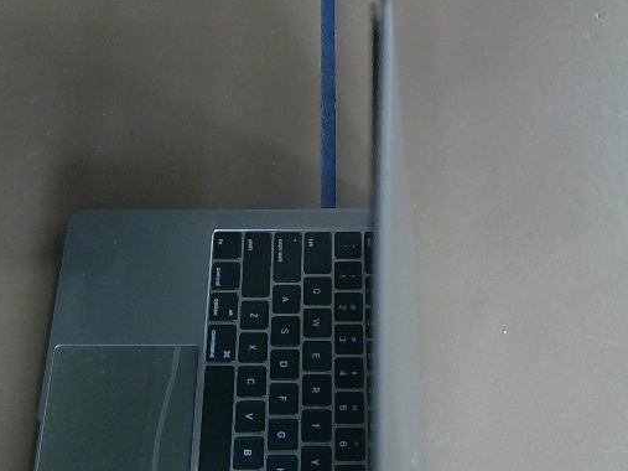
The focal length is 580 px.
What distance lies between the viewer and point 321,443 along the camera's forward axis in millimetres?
327

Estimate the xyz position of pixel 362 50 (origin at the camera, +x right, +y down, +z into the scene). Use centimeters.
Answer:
(3.4, -13.1, 40.2)

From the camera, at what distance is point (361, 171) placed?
14.85 inches

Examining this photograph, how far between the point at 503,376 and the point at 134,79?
0.312m

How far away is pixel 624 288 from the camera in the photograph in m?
0.346

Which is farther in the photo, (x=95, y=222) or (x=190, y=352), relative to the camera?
(x=95, y=222)

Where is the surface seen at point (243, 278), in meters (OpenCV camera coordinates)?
(-0.043, 0.026, 0.354)

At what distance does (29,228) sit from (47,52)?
0.133m

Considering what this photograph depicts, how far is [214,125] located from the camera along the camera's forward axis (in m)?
0.392

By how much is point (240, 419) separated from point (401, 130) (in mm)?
208

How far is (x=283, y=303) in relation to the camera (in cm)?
34.8

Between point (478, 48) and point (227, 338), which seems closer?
point (227, 338)

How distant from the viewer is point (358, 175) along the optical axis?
1.235 ft

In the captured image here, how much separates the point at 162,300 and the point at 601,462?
0.884ft

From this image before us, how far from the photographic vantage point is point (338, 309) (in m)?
0.345

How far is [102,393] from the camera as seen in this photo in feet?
1.124

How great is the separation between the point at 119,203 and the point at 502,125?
0.259 m

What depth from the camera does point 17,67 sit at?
414 millimetres

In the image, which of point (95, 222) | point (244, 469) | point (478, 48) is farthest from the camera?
point (478, 48)

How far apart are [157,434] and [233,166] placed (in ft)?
0.557

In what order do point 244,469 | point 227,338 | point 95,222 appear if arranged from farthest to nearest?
point 95,222 > point 227,338 > point 244,469

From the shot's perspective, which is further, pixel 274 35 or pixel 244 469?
pixel 274 35

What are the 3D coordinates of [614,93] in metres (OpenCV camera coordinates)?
(0.205, -0.096, 0.383)
